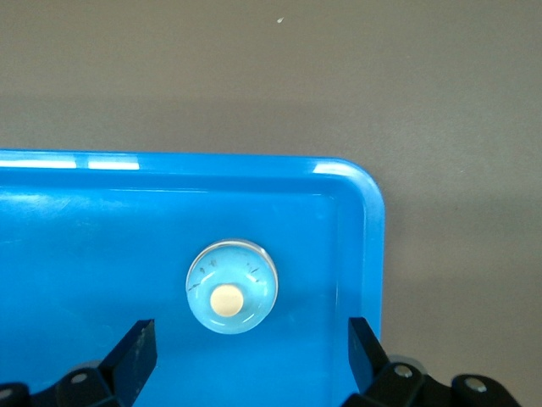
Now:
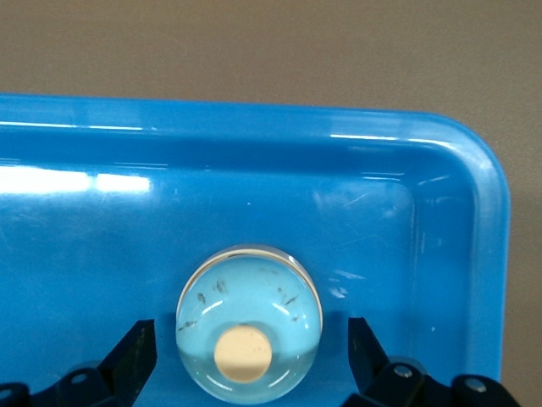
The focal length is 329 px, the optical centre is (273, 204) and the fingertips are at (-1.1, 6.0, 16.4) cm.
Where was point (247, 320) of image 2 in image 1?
[229, 281]
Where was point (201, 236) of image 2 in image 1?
[201, 234]
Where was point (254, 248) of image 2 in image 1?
[234, 241]
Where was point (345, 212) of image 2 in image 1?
[292, 216]
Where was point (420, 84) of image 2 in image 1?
[341, 132]
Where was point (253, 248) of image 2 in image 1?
[233, 240]
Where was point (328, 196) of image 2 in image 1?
[280, 206]
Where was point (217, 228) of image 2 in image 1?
[210, 228]
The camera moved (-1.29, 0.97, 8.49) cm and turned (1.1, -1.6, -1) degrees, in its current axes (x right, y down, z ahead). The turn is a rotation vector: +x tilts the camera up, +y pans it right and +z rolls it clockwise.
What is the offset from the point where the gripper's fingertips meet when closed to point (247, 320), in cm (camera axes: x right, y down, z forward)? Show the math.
Match in image 1: (229, 281)
Lens distortion: small
Without the rotation = (229, 281) rotated by (-1.1, 1.6, 1) degrees = (237, 287)
Shift in y = 287 - 320 = -33 px
Pixels from centre = 287 - 204 = 83 px
Depth = (focal length * move down - pixels from centre * move ahead) / shift = (329 * 0.97 - 83 * 8.49) / (-33) = (319.13 - 704.67) / (-33) = -385.54 / (-33) = 11.7 cm
Right of the camera = (x - centre x) * depth / focal length = (247 - 273) * 11.7 / 329 = -0.9 cm
Down from the camera = (y - centre y) * depth / focal length = (320 - 204) * 11.7 / 329 = 4.1 cm
From the fingertips = (right, down, depth) - fingertips = (-0.9, 4.1, 11.7) - (-1.1, 6.0, 16.4) = (0.2, -1.9, -4.7) cm
Between the fingers? no
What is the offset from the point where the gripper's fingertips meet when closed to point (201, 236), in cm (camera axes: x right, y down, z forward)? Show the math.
Match in image 1: (201, 234)
Lens distortion: small
Without the rotation = (201, 234) rotated by (-1.1, 1.6, 1) degrees = (210, 239)
Shift in x = 210 - 201 = 9 px, too small to triangulate
Estimated depth ≈ 15.4 cm
Right of the camera = (x - centre x) * depth / focal length = (201 - 273) * 15.4 / 329 = -3.4 cm
Down from the camera = (y - centre y) * depth / focal length = (236 - 204) * 15.4 / 329 = 1.5 cm
From the fingertips = (right, down, depth) - fingertips = (-3.4, 1.5, 15.4) - (-1.1, 6.0, 16.4) = (-2.3, -4.5, -1.0) cm
Between the fingers? no
